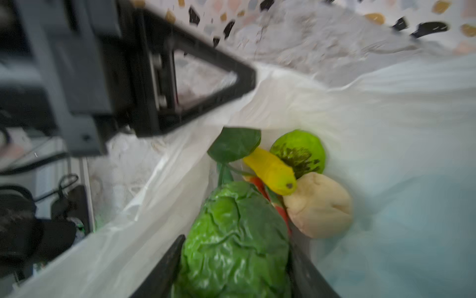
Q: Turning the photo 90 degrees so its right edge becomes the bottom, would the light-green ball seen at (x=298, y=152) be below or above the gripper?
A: below
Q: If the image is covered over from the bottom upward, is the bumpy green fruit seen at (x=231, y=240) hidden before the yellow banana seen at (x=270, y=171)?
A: yes
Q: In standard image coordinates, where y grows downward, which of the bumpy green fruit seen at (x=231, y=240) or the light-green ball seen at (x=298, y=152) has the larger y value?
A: the bumpy green fruit
